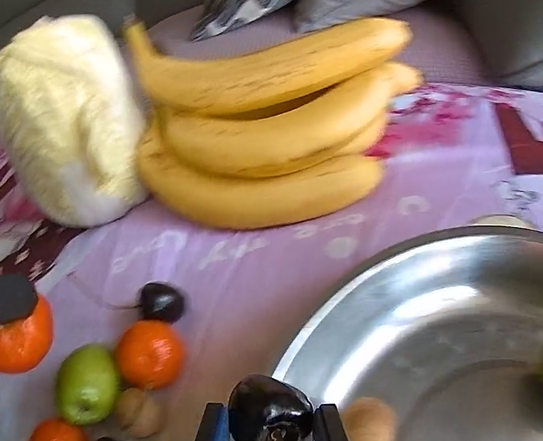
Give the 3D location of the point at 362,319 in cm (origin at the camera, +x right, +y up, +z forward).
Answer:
(4.4, -4.6, 18.6)

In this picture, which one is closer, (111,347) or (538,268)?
(538,268)

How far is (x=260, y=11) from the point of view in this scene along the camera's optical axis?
1.777ft

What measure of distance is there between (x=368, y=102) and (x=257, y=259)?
0.417 ft

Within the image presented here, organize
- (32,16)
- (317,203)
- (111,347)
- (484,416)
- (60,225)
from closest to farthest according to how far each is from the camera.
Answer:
(484,416)
(111,347)
(317,203)
(60,225)
(32,16)

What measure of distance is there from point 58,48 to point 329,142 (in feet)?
0.585

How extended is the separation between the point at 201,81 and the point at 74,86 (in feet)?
0.261

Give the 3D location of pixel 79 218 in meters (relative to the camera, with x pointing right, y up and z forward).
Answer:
(-0.152, 0.007, 0.297)

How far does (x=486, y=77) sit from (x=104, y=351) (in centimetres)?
45.9

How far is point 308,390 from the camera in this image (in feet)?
0.550

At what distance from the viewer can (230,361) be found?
0.203 metres

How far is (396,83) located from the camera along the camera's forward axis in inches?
11.01

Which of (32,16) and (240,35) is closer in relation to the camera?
(240,35)

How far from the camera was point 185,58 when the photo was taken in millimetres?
557

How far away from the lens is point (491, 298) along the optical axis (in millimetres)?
190

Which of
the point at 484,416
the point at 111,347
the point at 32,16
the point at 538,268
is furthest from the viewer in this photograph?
the point at 32,16

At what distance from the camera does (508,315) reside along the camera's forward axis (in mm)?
185

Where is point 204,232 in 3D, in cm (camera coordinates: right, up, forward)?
(-4.7, -0.8, 28.1)

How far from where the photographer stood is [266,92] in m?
0.249

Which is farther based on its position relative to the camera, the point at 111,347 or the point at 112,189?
the point at 112,189

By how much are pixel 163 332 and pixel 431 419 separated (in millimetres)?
143

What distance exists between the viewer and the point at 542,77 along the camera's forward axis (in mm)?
352

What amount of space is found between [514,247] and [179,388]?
0.636ft
